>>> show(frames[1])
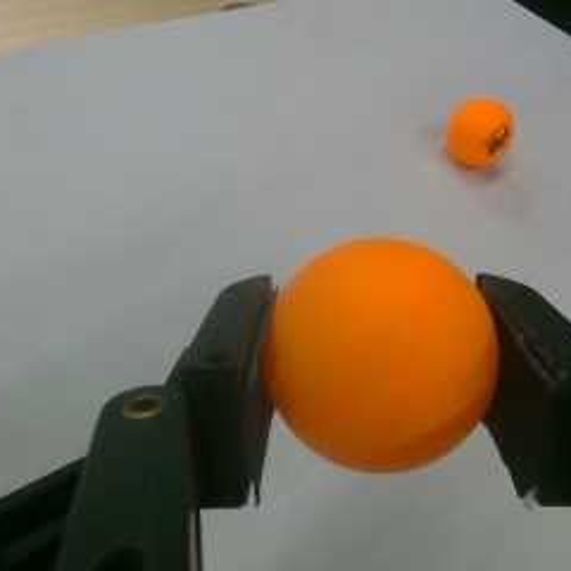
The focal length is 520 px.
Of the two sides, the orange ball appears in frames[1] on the right.
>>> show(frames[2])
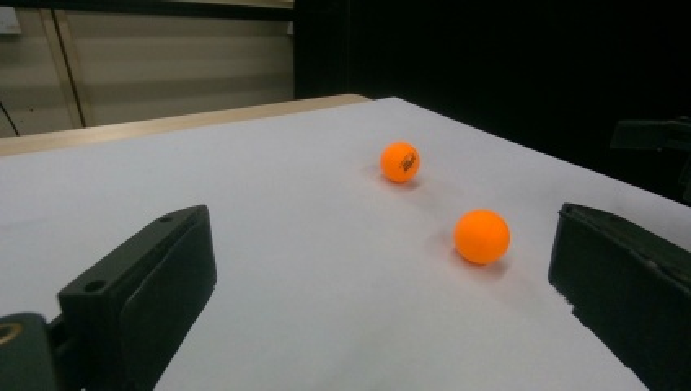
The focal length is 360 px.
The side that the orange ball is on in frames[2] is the right.
